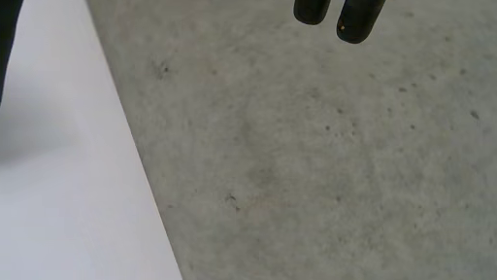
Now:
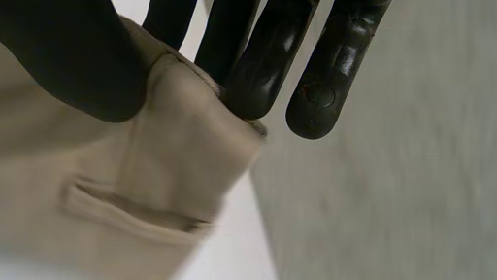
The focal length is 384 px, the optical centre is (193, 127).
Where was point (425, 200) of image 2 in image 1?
[329, 166]
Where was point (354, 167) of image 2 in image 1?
[258, 139]
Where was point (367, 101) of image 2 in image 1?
[267, 65]
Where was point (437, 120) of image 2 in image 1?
[336, 81]
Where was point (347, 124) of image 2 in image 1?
[248, 92]
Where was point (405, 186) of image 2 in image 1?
[309, 153]
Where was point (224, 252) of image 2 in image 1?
[124, 256]
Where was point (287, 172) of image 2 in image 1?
[187, 151]
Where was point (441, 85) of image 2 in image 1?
[338, 44]
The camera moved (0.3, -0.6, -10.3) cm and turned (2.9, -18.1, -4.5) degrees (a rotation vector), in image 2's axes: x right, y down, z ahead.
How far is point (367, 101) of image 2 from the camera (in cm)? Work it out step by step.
Same point in image 1: (267, 65)
Lens distortion: small
Without the rotation = (267, 65) rotated by (-2.9, 18.1, 4.5) degrees = (409, 90)
Shift in x = 409 - 367 = 42 px
Pixels from centre = 409 - 193 = 216 px
Depth = (focal length * move right - pixels from centre * move ahead) / shift = (384 * 0.3 - 216 * (-10.3)) / 42 = (115.2 - (-2224.8)) / 42 = 2340 / 42 = 55.7 cm
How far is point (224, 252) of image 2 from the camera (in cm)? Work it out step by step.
Same point in image 1: (124, 256)
Lens distortion: small
Without the rotation = (124, 256) rotated by (-2.9, 18.1, 4.5) degrees = (235, 276)
Shift in y = 276 - 252 = 24 px
Pixels from centre = 276 - 127 = 149 px
Depth = (focal length * move down - pixels from centre * move ahead) / shift = (384 * (-0.6) - 149 * (-10.3)) / 24 = (-230.4 - (-1534.7)) / 24 = 1304.3 / 24 = 54.3 cm
